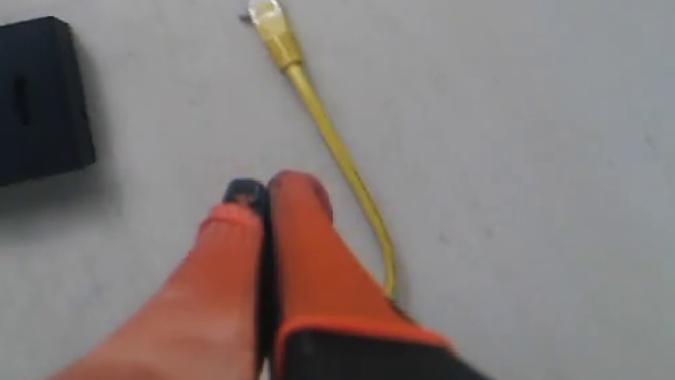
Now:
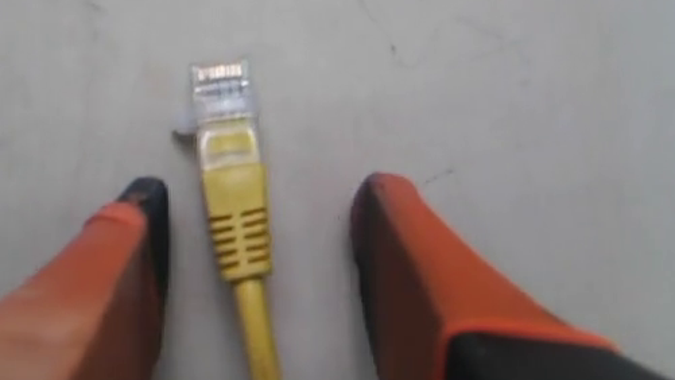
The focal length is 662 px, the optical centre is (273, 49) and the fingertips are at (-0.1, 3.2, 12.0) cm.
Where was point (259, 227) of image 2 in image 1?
[288, 39]
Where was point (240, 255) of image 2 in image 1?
[284, 54]
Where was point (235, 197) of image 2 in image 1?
[272, 30]
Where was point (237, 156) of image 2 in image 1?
[270, 12]
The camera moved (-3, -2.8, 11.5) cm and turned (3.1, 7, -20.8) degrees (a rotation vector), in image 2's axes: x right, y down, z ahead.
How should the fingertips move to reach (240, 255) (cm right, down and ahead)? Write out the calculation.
In image 1: (284, 54)
Lens distortion: small
With the camera's turn undone = (284, 54) rotated by (-3.1, -7, 20.8) degrees = (196, 78)
Parallax in y = 78 - 255 = -177 px
Pixels from centre = 78 - 49 = 29 px
Depth = (focal length · move down - pixels from centre · move ahead) / parallax = (662 · (-2.8) - 29 · 11.5) / (-177) = (-1853.6 - 333.5) / (-177) = -2187.1 / (-177) = 12.4 cm
Right of the camera = (x - centre x) · depth / focal length = (240 - 273) · 12.4 / 662 = -0.6 cm
Down from the camera = (y - centre y) · depth / focal length = (255 - 49) · 12.4 / 662 = 3.9 cm
Offset = (right, down, depth) - fingertips = (-0.6, 3.9, 12.4) - (-0.1, 3.2, 12.0) = (-0.5, 0.7, 0.4) cm
Between the fingers? yes
